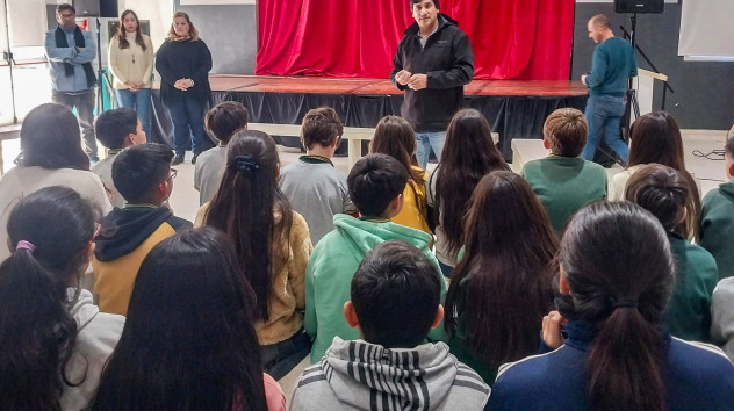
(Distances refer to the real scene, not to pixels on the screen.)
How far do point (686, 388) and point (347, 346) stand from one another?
0.49m

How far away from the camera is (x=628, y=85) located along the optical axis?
245 inches

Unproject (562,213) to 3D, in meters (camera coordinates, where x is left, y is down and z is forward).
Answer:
(-0.67, 0.03, 2.48)

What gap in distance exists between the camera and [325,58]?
8551 mm

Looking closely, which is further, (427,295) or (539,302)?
(539,302)

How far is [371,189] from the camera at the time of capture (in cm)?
188

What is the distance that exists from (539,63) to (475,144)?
566 centimetres

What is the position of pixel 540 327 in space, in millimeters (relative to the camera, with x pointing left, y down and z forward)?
(-382, 269, 1603)

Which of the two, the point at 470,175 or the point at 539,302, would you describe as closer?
the point at 539,302

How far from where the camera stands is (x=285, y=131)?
6.51 meters

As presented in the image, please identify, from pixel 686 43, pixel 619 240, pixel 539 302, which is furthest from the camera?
pixel 686 43

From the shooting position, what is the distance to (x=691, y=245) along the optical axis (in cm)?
170

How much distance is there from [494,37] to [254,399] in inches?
289

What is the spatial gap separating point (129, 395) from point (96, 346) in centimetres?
22

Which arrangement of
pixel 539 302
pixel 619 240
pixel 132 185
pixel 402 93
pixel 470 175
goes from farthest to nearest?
pixel 402 93, pixel 470 175, pixel 132 185, pixel 539 302, pixel 619 240

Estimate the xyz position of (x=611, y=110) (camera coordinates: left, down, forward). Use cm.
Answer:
(-183, -71, 543)

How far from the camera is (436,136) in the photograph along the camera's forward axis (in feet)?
13.6

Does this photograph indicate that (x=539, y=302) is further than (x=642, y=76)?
No

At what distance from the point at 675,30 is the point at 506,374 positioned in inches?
298

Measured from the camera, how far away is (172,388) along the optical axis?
1088mm

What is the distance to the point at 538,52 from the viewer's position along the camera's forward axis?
7.82 metres

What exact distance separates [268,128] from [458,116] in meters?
4.13

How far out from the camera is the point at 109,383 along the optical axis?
112cm
